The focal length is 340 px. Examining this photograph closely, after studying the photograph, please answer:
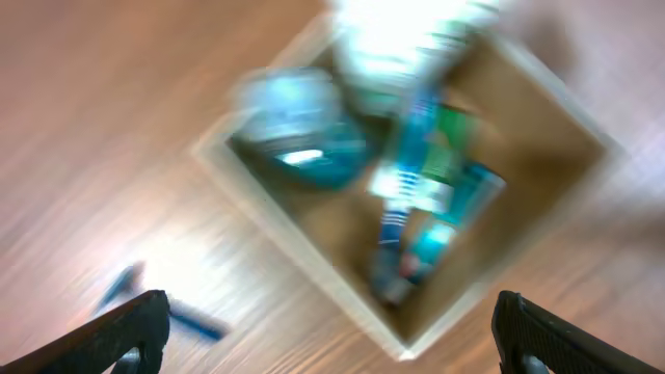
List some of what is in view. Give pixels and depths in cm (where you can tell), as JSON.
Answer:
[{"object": "container", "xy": [311, 264]}, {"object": "blue razor", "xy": [178, 318], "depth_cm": 31.9}]

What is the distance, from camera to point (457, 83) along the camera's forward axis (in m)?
0.298

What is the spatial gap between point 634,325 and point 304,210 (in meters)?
0.305

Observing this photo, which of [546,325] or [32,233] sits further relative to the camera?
[32,233]

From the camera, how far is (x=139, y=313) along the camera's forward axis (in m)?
0.082

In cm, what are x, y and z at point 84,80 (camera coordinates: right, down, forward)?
(-25.0, -10.8, 33.6)

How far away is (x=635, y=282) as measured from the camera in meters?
0.292

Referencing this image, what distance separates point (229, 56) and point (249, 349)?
27.9 cm

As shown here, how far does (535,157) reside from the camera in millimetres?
291

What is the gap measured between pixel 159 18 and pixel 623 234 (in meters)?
0.479

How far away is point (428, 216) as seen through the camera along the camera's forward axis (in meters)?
0.301

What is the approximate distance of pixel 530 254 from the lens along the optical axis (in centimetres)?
29.8

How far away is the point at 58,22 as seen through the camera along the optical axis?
1.116ft

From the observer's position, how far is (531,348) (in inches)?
3.08

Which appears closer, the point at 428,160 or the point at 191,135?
the point at 428,160

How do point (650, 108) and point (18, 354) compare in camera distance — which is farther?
point (18, 354)

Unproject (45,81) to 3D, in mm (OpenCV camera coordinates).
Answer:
(-292, -108, 339)

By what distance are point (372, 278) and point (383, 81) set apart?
16.9 cm
